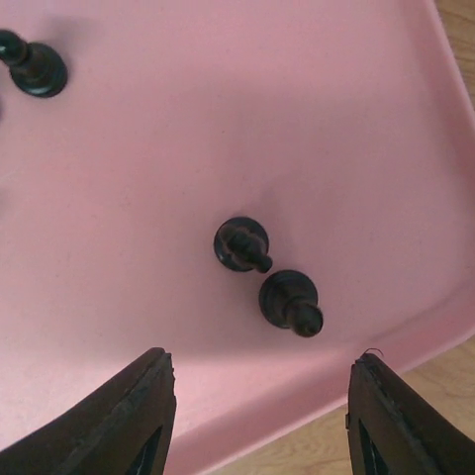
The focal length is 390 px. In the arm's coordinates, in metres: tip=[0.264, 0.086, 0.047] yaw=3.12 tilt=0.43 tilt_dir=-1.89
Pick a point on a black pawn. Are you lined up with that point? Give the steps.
Black pawn: at (38, 68)
Where the gripper would land: (252, 333)
Offset right in the picture ≈ -0.062 m
Offset up in the picture ≈ 0.080 m
Picture right, in the arm's axes = (cos(yaw), sin(yaw)) = (cos(3.12), sin(3.12)) = (-1.000, 0.022)
Picture up, in the arm's axes = (-sin(yaw), cos(yaw)) = (-0.022, -1.000)
Move = offset right × picture right + offset up × picture up = -0.062 × (-1.000, 0.022) + 0.080 × (-0.022, -1.000) = (0.060, -0.081) m
New position = tip + move = (0.264, 0.086) + (0.060, -0.081) = (0.324, 0.005) m
Length of the move = √(0.060² + (-0.081)²) = 0.101 m
Lined up (within 0.02 m)? 0.101 ≥ 0.02, so no
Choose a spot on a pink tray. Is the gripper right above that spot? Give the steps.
Pink tray: at (317, 119)
Where the gripper would land: (252, 333)
Offset right in the picture ≈ 0.021 m
Offset up in the picture ≈ 0.072 m
Picture right, in the arm's axes = (cos(yaw), sin(yaw)) = (cos(3.12), sin(3.12)) = (-1.000, 0.022)
Picture up, in the arm's axes = (-sin(yaw), cos(yaw)) = (-0.022, -1.000)
Move = offset right × picture right + offset up × picture up = 0.021 × (-1.000, 0.022) + 0.072 × (-0.022, -1.000) = (-0.023, -0.072) m
New position = tip + move = (0.264, 0.086) + (-0.023, -0.072) = (0.241, 0.014) m
Length of the move = √((-0.023)² + (-0.072)²) = 0.076 m
Lined up (within 0.02 m)? 0.076 ≥ 0.02, so no
